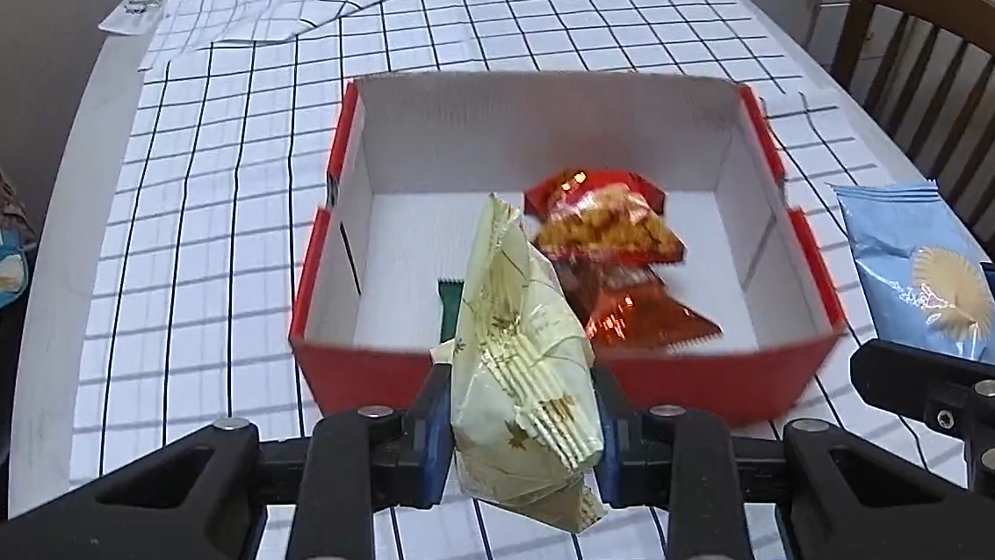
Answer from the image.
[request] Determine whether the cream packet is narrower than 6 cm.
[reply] yes
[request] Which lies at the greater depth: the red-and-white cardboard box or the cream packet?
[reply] red-and-white cardboard box
